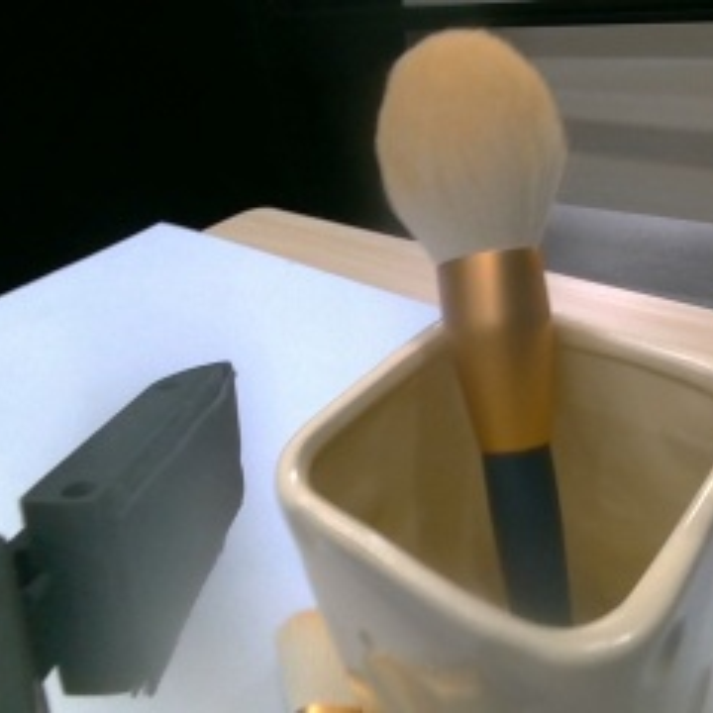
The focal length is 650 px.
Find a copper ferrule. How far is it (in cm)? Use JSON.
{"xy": [494, 304], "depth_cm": 14.3}
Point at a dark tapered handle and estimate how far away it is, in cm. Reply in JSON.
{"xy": [518, 470], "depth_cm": 14.9}
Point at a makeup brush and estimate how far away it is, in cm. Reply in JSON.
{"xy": [470, 132], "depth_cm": 13.3}
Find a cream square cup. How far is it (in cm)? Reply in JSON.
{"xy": [381, 488], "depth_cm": 16.1}
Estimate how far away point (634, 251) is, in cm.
153.4
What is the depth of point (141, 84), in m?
1.02
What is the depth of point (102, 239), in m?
1.03
